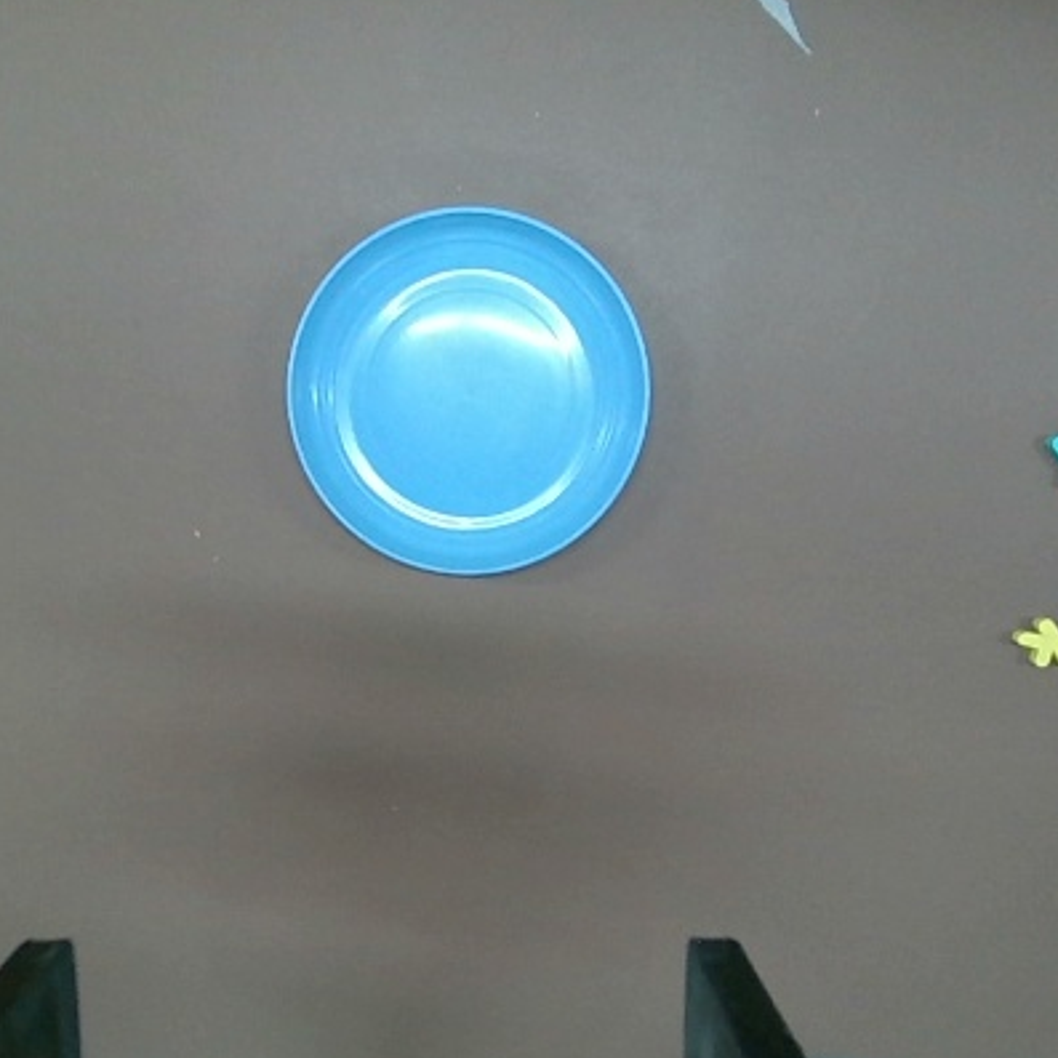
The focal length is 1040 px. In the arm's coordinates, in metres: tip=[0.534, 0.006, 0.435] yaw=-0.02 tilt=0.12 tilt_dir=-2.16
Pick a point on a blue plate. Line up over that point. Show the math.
Blue plate: at (470, 366)
Going straight down, the gripper lands at: (482, 538)
Gap right in the image ≈ -0.006 m
Gap up in the image ≈ 0.095 m
Image right, in the arm's axes = (cos(yaw), sin(yaw)) = (cos(-0.02), sin(-0.02)) = (1.000, -0.020)
Image up, in the arm's axes = (-sin(yaw), cos(yaw)) = (0.020, 1.000)
Move = gap right × image right + gap up × image up = -0.006 × (1.000, -0.020) + 0.095 × (0.020, 1.000) = (-0.004, 0.095) m
Target = tip + move = (0.534, 0.006) + (-0.004, 0.095) = (0.530, 0.101) m
Distance to move = √((-0.004)² + 0.095²) = 0.095 m
Lined up before the move (within 0.02 m)? 0.095 ≥ 0.02, so no
